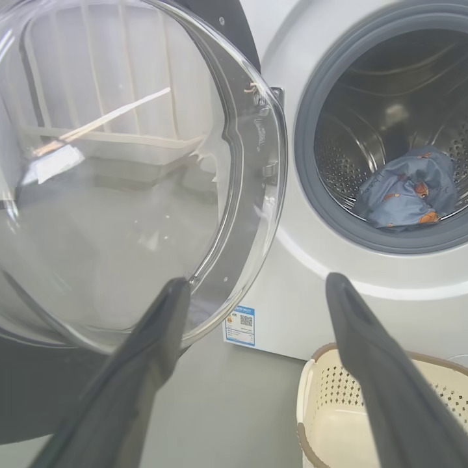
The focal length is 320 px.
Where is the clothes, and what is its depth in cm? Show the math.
Position in the image: (405, 199)
Opposite edges: (390, 161), (422, 224)
Size in pixels = √((422 - 390)² + (224 - 161)²) = 71 px
Actual size ≈ 12.3 cm
Distance from the camera = focal length × actual size / size in pixels = 320 × 12.3 / 71 = 55.4 cm
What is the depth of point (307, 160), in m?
0.481
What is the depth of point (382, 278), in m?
0.541
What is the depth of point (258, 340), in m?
0.674
